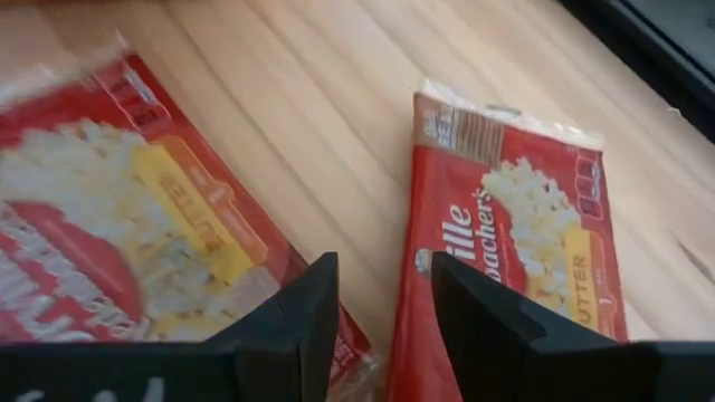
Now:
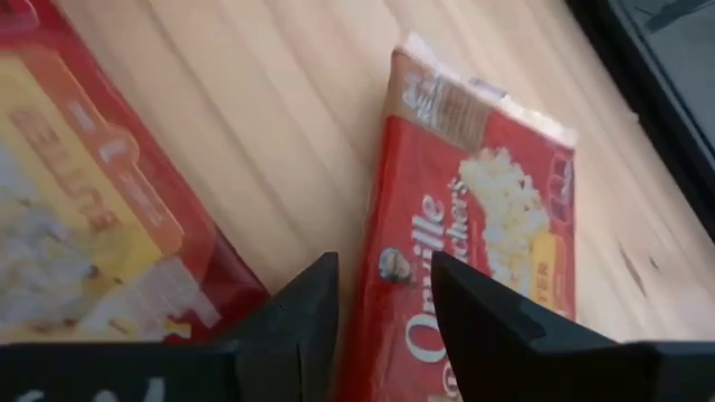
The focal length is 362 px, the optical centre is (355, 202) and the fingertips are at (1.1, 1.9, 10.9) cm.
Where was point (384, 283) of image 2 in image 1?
[421, 278]
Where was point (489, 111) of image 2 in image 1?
[505, 129]
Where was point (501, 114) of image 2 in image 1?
[517, 130]
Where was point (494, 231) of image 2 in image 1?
[522, 230]
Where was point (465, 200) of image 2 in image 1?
[490, 206]
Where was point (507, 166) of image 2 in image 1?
[529, 174]
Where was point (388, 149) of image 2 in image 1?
[416, 171]
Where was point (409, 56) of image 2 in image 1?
[426, 97]
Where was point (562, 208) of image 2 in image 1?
[593, 205]
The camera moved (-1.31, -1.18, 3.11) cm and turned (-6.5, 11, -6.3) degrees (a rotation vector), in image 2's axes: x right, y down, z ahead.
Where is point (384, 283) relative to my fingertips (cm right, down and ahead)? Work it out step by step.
Match in image 1: (421, 278)
Lens distortion: small
Corrected for the turn = (421, 278) rotated by (6.5, -11, 6.3) degrees = (344, 238)
Shift in y = 238 - 283 = -45 px
Pixels from centre = 238 - 202 = 36 px
Depth = (focal length * move down - pixels from centre * move ahead) / shift = (362 * (-1.18) - 36 * 3.11) / (-45) = (-427.16 - 111.96) / (-45) = -539.12 / (-45) = 12.0 cm
Right of the camera = (x - centre x) * depth / focal length = (384 - 355) * 12.0 / 362 = 1.0 cm
Down from the camera = (y - centre y) * depth / focal length = (283 - 202) * 12.0 / 362 = 2.7 cm
Offset = (right, down, depth) - fingertips = (1.0, 2.7, 12.0) - (1.1, 1.9, 10.9) = (-0.1, 0.8, 1.1) cm
Between the fingers? maybe
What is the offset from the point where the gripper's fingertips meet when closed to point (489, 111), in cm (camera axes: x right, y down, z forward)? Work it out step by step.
Match in image 1: (505, 129)
Lens distortion: small
Corrected for the turn = (505, 129) rotated by (6.5, -11, 6.3) degrees = (440, 104)
Shift in x = 440 - 489 = -49 px
Pixels from centre = 440 - 355 = 85 px
Depth = (focal length * move right - pixels from centre * move ahead) / shift = (362 * (-1.31) - 85 * 3.11) / (-49) = (-474.22 - 264.35) / (-49) = -738.57 / (-49) = 15.1 cm
Right of the camera = (x - centre x) * depth / focal length = (489 - 355) * 15.1 / 362 = 5.6 cm
Down from the camera = (y - centre y) * depth / focal length = (111 - 202) * 15.1 / 362 = -3.8 cm
Offset = (right, down, depth) - fingertips = (5.6, -3.8, 15.1) - (1.1, 1.9, 10.9) = (4.5, -5.7, 4.2) cm
Between the fingers? no
